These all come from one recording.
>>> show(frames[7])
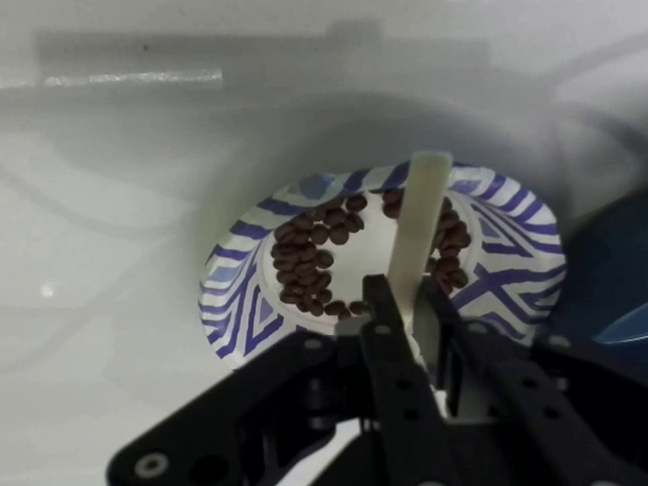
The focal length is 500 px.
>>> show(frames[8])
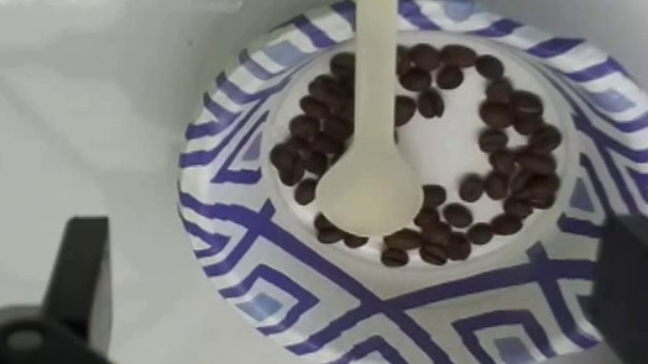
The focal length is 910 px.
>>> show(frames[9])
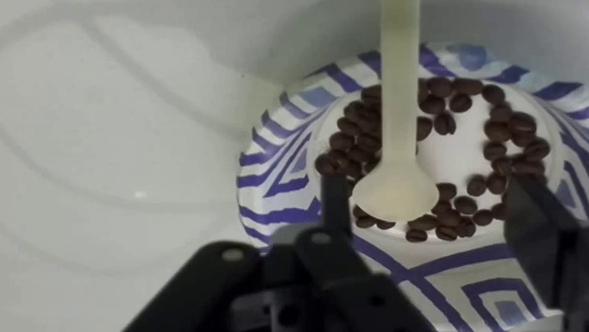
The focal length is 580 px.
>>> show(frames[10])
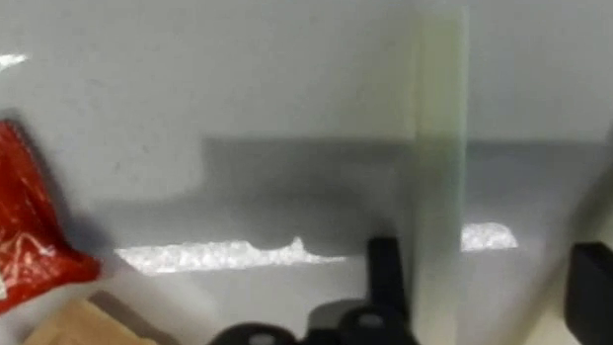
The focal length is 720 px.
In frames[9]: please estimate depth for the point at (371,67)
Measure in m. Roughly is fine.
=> 0.17 metres.
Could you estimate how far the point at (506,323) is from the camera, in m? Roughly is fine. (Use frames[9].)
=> 0.25 metres.
